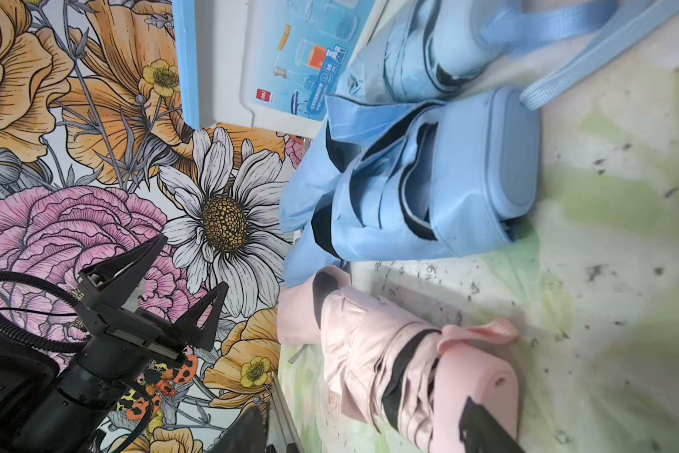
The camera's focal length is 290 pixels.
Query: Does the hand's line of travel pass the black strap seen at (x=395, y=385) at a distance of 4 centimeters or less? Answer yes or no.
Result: Yes
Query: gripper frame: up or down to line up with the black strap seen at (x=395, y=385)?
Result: Down
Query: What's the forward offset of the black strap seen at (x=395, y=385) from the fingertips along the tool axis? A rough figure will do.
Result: 3 centimeters
